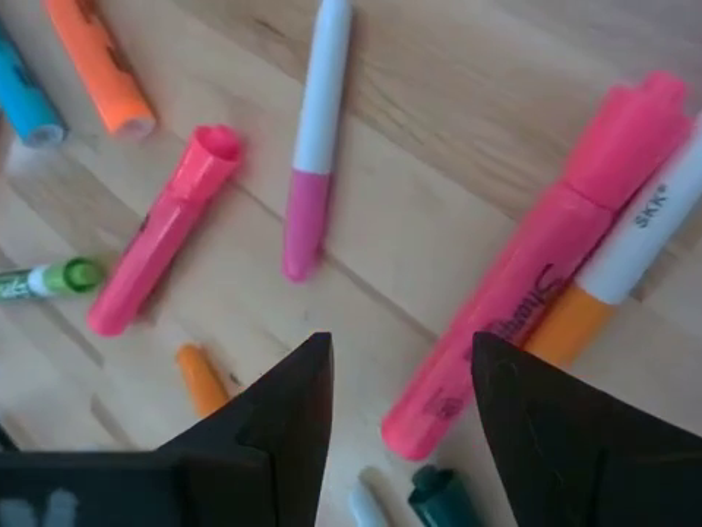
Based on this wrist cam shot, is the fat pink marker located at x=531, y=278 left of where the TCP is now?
no

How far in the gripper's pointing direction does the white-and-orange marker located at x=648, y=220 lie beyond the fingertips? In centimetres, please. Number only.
1.0

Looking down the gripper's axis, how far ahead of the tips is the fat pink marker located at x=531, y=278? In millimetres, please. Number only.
15

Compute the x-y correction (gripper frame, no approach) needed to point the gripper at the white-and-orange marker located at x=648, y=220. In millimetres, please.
right: 56, up: 28

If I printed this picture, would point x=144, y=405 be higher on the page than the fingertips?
no

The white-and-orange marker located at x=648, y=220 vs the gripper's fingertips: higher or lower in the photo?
higher

